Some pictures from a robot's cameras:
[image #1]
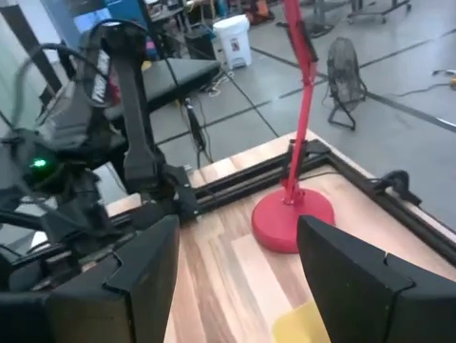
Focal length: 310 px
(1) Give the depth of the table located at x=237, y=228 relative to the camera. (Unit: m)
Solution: approximately 0.61 metres
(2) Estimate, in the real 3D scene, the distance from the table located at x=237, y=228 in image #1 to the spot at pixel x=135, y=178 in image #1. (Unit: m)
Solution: approximately 0.22 metres
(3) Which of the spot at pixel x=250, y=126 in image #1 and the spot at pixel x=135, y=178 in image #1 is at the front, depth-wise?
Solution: the spot at pixel x=135, y=178 in image #1
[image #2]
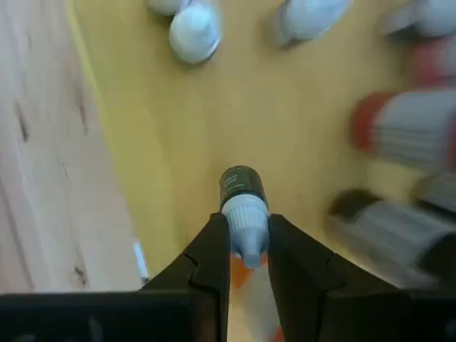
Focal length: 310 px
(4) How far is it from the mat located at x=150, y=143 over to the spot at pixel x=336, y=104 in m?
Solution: approximately 0.10 metres
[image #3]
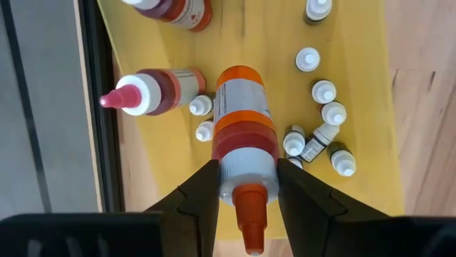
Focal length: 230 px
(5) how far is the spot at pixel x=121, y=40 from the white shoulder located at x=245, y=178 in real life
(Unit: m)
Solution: approximately 0.18 metres
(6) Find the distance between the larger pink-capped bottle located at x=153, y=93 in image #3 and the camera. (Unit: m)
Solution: approximately 0.16 metres
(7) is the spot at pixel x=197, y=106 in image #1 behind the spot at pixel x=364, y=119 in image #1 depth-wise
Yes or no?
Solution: yes
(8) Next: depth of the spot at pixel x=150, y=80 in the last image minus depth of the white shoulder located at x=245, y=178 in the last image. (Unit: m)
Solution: approximately 0.06 metres
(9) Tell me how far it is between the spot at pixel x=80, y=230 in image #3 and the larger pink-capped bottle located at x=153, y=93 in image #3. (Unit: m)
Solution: approximately 0.13 metres
